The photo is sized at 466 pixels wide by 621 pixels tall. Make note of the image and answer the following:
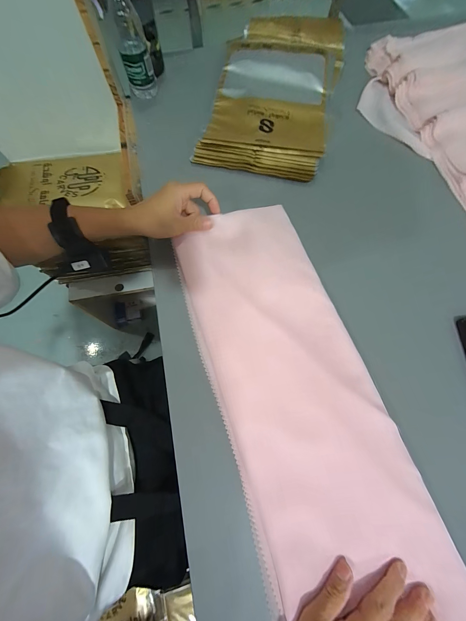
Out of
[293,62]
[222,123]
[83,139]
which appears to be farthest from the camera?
[83,139]

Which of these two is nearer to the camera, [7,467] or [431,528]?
[7,467]

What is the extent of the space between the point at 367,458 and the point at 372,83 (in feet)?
2.51

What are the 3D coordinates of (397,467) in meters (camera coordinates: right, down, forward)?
(0.199, 0.190, 0.295)

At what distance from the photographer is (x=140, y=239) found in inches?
27.41

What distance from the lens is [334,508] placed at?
29.6 cm

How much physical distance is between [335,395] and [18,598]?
1.250ft

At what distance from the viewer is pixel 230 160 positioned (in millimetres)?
482

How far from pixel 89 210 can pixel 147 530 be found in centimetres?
47.5

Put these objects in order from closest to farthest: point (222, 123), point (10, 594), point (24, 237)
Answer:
point (10, 594), point (24, 237), point (222, 123)

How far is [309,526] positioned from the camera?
293 millimetres

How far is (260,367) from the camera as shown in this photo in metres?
0.35

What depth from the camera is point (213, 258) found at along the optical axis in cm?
38.9

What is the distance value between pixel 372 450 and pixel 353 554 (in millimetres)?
116

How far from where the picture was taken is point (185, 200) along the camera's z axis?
14.78 inches

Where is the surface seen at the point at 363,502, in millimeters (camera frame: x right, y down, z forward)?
(157, 231, 293)

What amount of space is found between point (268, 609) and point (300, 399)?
229 millimetres

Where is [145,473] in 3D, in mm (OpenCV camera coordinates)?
(-129, 240, 360)

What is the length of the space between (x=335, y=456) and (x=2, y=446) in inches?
14.24

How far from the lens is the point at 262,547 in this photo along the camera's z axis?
28.8 centimetres

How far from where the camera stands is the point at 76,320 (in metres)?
1.12

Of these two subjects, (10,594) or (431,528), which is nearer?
(10,594)

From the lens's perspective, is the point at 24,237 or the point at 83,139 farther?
the point at 83,139
